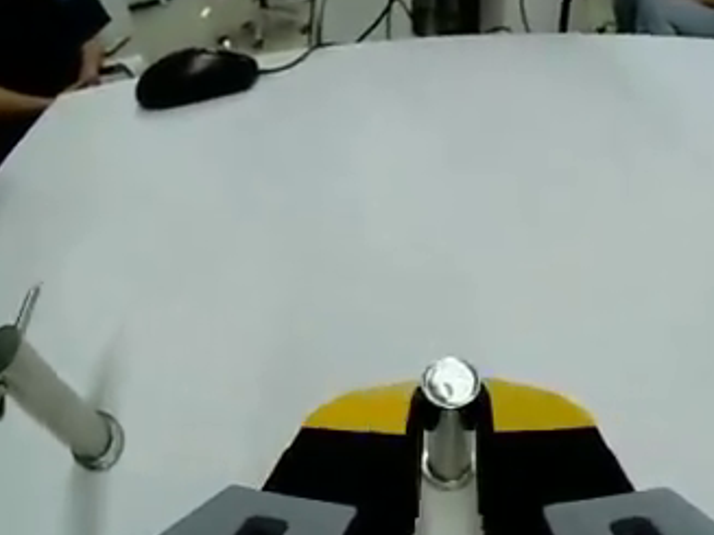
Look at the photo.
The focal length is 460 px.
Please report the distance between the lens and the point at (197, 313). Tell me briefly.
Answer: Looks like 201 mm.
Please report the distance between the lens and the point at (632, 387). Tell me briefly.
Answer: Looks like 153 mm.
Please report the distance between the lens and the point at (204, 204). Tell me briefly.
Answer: Looks like 256 mm.
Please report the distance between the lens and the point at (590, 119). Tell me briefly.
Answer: Looks like 287 mm.
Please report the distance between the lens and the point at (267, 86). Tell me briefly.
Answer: Looks like 359 mm.
